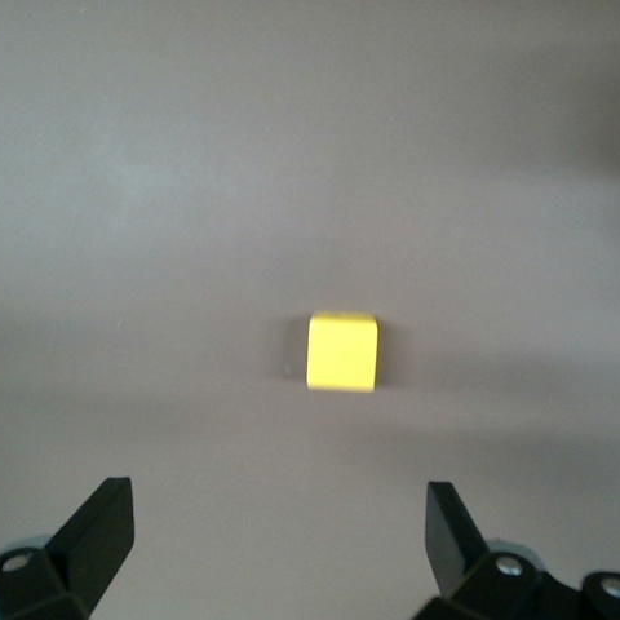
Along the approach direction, how far is the yellow block at x=341, y=339 past the fingertips (mm)?
195 millimeters

Relative to the gripper, is the yellow block at x=341, y=339 on the left?
no

